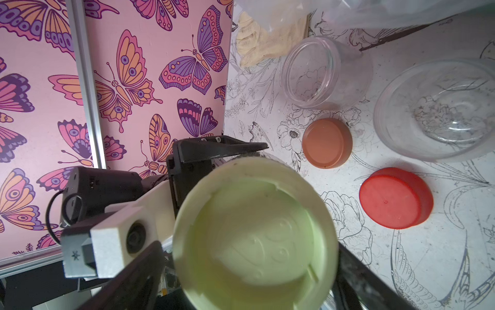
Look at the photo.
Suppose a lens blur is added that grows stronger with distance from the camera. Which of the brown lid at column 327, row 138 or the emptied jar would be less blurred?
The emptied jar.
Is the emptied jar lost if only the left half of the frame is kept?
Yes.
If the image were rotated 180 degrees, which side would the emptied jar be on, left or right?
Left.
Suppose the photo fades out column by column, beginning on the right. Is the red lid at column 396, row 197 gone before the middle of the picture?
Yes.
